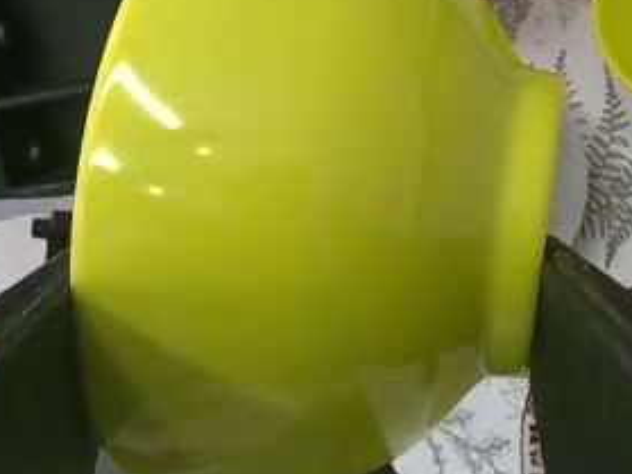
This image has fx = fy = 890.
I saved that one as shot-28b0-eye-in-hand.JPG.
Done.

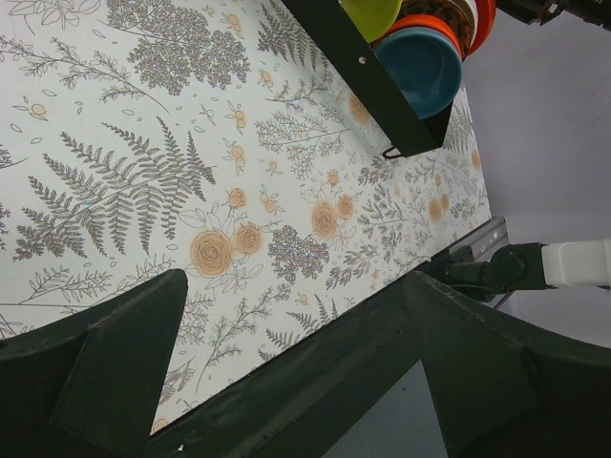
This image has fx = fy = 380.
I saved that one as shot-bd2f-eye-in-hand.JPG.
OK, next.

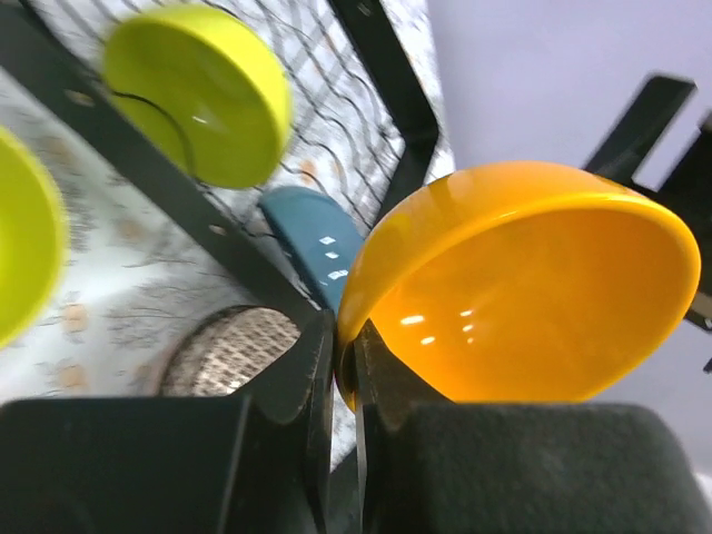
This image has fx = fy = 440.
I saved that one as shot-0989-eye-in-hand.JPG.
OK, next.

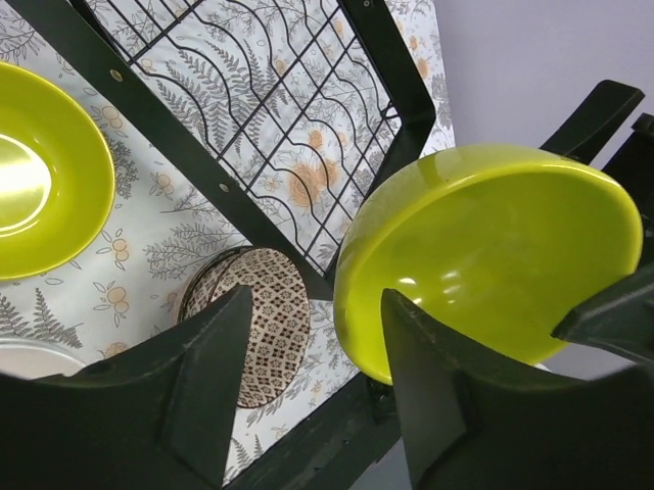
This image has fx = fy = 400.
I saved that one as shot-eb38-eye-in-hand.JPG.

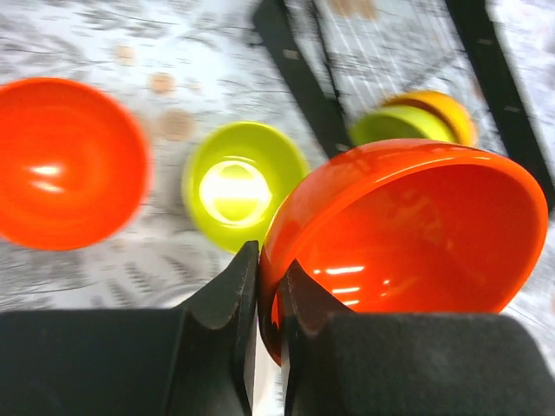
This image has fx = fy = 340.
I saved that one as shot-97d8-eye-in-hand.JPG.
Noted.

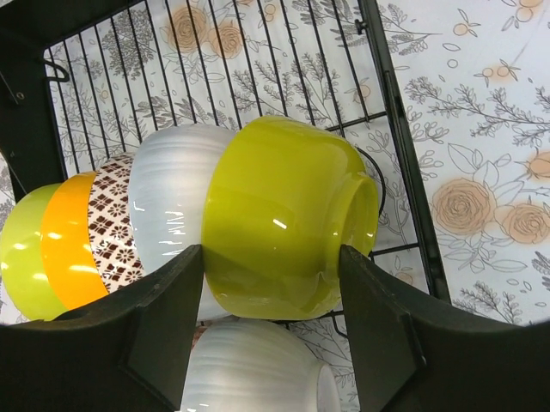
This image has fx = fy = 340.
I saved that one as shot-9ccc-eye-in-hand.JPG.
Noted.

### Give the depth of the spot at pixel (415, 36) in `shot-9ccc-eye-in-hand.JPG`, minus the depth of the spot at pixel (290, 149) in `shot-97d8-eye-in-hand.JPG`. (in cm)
-7.0

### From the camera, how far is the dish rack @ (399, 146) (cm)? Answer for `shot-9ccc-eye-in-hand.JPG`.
18.2

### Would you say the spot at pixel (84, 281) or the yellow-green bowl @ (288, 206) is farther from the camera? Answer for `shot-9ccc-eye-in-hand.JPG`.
spot at pixel (84, 281)

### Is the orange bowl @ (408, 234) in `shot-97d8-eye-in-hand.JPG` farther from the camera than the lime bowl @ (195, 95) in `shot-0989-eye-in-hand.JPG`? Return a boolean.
false

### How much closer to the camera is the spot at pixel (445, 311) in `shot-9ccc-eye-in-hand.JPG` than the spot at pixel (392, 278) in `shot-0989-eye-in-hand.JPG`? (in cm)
3.3

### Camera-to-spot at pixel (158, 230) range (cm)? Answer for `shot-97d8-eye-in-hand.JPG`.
29.8

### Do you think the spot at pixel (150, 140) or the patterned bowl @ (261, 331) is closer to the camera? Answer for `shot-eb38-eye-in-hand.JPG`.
spot at pixel (150, 140)

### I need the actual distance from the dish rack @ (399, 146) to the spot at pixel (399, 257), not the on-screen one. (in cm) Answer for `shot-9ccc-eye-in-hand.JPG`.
9.6

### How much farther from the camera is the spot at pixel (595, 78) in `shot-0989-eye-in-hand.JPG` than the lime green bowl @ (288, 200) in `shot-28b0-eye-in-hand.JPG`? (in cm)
45.6

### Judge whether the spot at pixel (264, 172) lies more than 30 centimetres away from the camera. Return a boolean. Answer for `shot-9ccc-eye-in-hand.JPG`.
false

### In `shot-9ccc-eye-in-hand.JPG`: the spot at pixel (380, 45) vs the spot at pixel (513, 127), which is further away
spot at pixel (513, 127)

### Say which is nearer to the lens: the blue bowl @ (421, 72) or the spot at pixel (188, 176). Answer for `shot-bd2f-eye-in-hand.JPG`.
spot at pixel (188, 176)

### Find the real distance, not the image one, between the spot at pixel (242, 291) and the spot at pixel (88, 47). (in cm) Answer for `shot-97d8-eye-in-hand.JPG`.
28.1

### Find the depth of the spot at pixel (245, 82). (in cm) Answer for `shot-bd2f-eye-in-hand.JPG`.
36.4

